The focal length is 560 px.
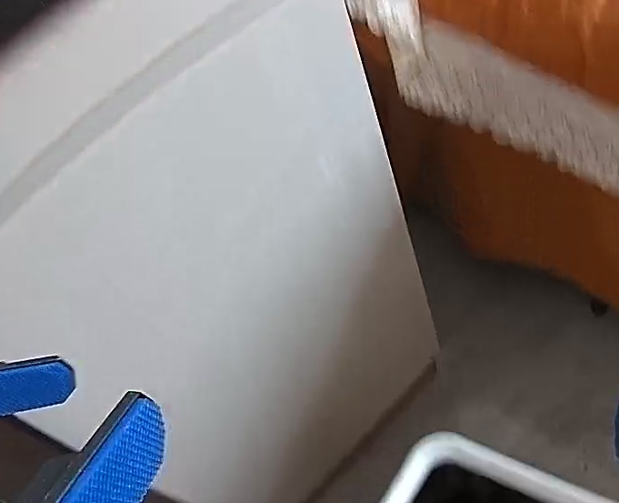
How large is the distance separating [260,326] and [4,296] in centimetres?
20.9

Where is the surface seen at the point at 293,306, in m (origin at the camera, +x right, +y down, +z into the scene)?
(-0.014, 0.045, 0.450)

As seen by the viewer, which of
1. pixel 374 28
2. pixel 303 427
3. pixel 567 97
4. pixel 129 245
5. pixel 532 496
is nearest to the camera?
pixel 129 245

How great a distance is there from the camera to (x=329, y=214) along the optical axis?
42.7 centimetres

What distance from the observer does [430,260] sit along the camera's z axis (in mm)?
898

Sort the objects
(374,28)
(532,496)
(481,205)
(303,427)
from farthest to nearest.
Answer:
(481,205) → (303,427) → (374,28) → (532,496)

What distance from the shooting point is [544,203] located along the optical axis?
1.825ft

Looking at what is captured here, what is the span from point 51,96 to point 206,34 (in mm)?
91

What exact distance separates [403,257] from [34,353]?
347mm

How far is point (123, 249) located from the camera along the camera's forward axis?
315 millimetres

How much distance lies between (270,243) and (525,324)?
52.9cm

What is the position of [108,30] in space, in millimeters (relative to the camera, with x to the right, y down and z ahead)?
(-100, -105, 244)

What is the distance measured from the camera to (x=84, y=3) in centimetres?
22.9

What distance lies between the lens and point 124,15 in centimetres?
24.6

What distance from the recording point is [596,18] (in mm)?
381

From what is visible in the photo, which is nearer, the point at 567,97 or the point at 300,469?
the point at 567,97

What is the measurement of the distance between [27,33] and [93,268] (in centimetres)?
13.9

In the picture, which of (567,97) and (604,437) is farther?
(604,437)

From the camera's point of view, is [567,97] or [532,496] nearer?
[532,496]

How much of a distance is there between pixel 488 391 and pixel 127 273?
0.577 metres

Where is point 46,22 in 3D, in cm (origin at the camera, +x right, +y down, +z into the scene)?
(-12.3, -10.2, 22.0)

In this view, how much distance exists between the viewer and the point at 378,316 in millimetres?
550

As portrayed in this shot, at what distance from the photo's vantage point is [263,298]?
421 millimetres
